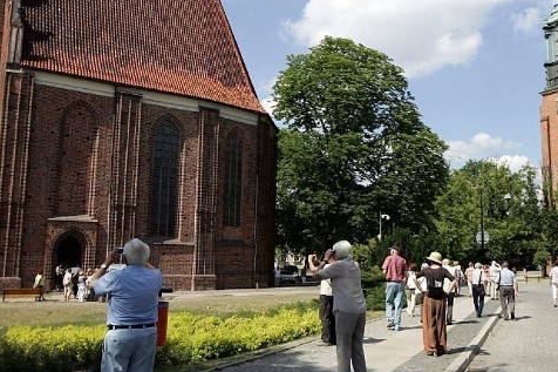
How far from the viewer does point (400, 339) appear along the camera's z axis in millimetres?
12491

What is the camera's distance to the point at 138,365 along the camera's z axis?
5.18 metres

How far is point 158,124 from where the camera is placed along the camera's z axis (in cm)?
3404

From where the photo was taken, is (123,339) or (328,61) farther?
(328,61)

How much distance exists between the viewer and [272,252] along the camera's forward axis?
127 ft

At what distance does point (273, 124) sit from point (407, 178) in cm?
964

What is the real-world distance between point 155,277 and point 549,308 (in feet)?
61.7

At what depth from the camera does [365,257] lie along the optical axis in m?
30.5

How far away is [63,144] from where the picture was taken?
31.6m

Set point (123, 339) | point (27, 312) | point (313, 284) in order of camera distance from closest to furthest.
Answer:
point (123, 339) → point (27, 312) → point (313, 284)

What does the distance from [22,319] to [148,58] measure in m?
21.6

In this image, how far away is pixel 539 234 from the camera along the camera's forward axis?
5353cm

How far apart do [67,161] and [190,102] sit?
7.25 meters

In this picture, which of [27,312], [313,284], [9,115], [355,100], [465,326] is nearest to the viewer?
[465,326]

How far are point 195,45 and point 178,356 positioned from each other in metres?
30.3

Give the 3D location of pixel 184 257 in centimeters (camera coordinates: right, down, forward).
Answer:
(-496, 383, 3347)

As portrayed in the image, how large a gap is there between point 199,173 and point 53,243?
8.24 metres

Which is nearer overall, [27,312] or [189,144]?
[27,312]

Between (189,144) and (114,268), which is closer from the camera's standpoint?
(114,268)

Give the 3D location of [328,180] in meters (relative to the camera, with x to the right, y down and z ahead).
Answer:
(3.03, -0.36, 36.08)

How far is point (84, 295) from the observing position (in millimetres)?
25346

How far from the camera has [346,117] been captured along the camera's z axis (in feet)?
122

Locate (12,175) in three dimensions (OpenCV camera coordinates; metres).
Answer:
(-12.12, -0.51, 29.64)
